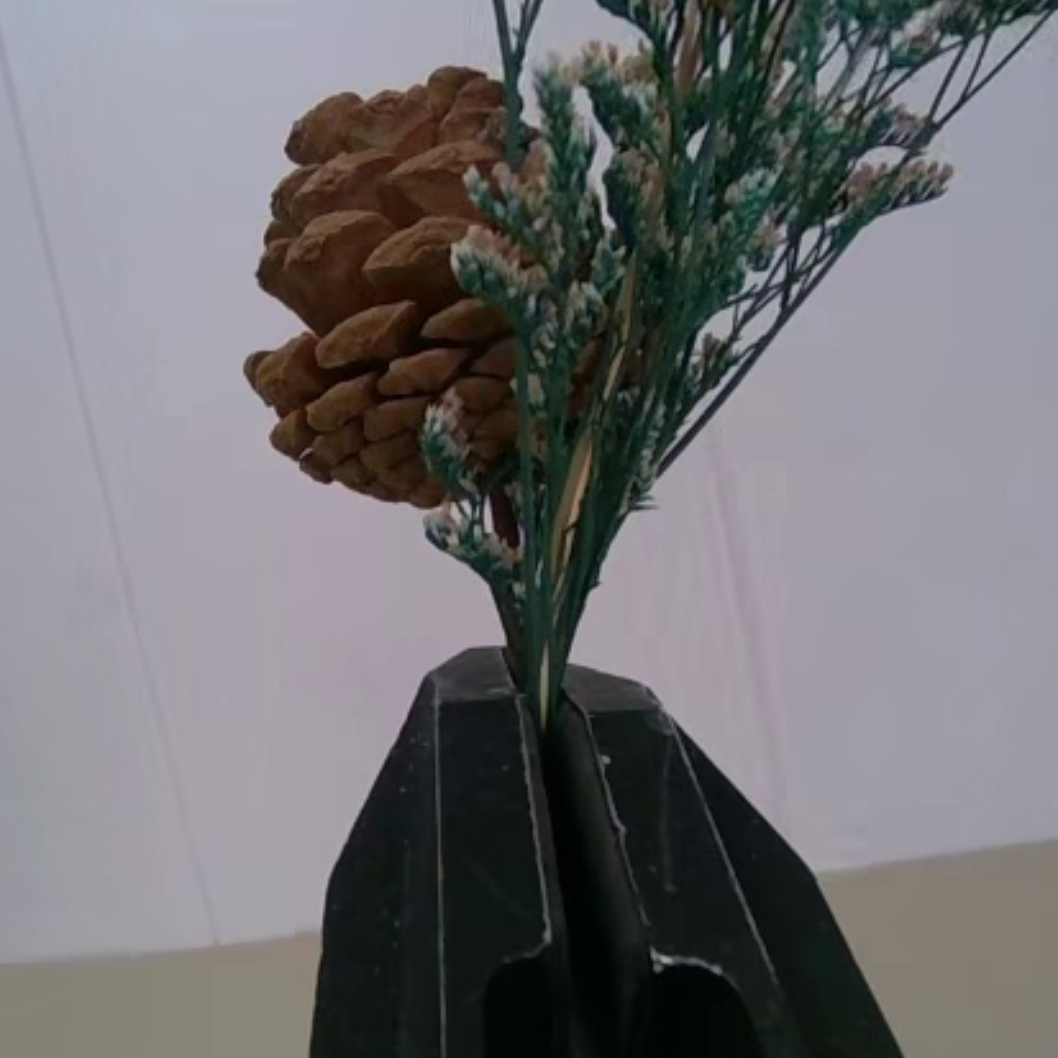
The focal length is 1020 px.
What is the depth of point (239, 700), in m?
0.679
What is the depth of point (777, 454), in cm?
58.7
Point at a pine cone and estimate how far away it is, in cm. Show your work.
Position in the image: (370, 211)
Opposite edges: (370, 98), (384, 497)
Size in pixels = sqrt((384 - 370)^2 + (497 - 98)^2) = 399 px
Physical size ≈ 4.0 cm
Depth = focal length * physical size / size in pixels = 1020 * 4.0 / 399 = 10.2 cm
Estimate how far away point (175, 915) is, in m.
0.708
